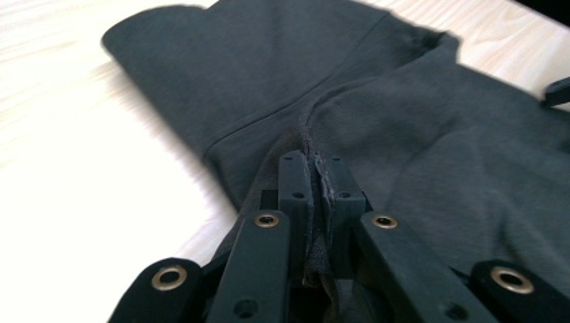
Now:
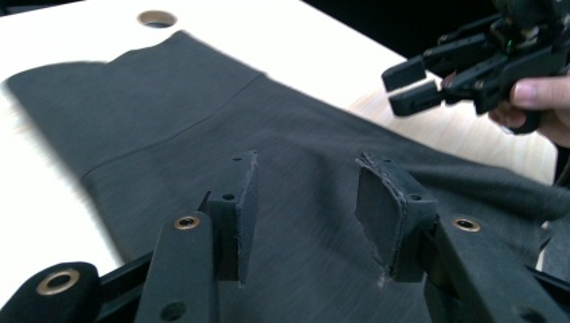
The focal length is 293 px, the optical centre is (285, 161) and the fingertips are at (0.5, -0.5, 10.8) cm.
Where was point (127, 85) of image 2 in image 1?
[232, 34]
